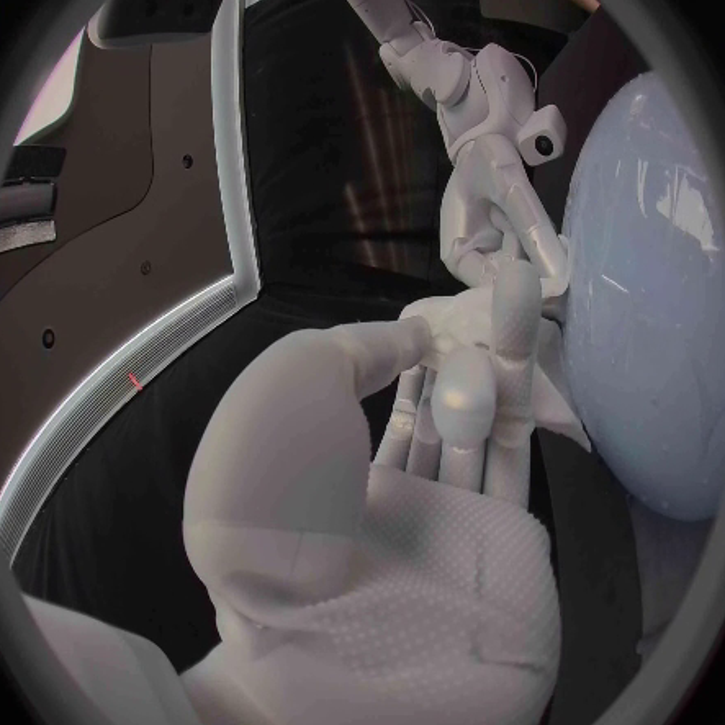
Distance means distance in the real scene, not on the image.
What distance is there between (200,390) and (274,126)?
1.221 metres

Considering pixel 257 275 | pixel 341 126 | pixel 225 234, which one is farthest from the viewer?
pixel 257 275

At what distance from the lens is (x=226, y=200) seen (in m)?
1.073

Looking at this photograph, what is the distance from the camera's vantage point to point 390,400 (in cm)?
80.2

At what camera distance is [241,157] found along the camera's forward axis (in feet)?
3.392

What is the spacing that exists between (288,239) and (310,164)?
41.4 cm

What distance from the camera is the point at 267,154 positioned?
1040mm

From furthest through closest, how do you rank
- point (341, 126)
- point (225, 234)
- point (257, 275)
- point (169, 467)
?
1. point (257, 275)
2. point (225, 234)
3. point (341, 126)
4. point (169, 467)

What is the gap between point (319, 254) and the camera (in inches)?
49.36

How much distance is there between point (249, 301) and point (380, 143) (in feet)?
4.042

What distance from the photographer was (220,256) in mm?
1177

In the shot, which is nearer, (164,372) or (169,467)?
(169,467)

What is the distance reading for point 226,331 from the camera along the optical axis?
4.216ft

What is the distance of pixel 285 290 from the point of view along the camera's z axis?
1.500 meters

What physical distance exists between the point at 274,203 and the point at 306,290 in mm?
505

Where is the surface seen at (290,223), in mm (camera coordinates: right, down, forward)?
(-437, -683, 1224)

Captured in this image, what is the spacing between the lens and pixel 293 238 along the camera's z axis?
4.163 ft

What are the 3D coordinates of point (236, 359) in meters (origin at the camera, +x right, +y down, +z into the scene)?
(-0.666, -0.014, 1.069)

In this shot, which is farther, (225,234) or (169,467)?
(225,234)

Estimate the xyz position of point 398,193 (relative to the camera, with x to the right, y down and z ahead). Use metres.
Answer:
(0.170, -0.630, 0.925)

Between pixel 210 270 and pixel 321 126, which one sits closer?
pixel 321 126

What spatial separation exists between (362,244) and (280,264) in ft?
2.067

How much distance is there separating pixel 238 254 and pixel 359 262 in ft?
2.728
